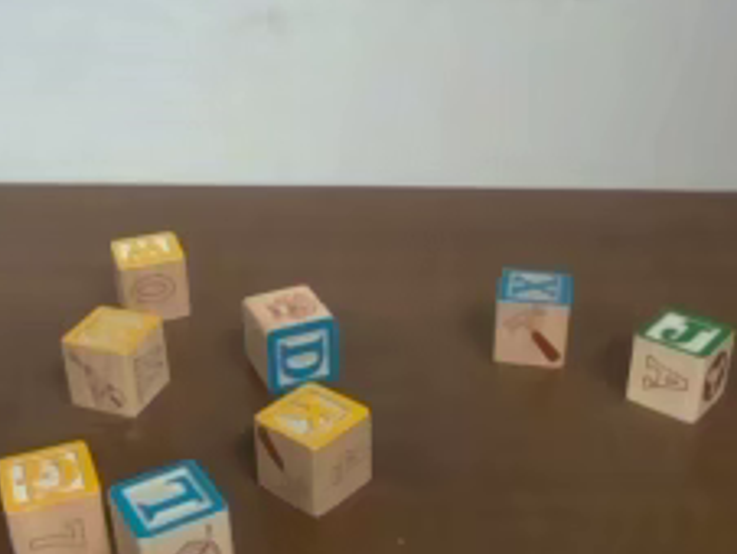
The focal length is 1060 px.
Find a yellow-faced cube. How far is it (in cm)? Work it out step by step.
Position in the image: (311, 425)
Edge pixels: (313, 386), (313, 513)
Apparent size = 513 - 386 = 127 px
True size ~ 4.5 cm
Distance from the camera = focal length * true size / apparent size = 1060 * 4.5 / 127 = 37.6 cm
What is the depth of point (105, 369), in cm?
42.0
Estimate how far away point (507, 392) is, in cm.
44.0
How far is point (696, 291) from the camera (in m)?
0.515
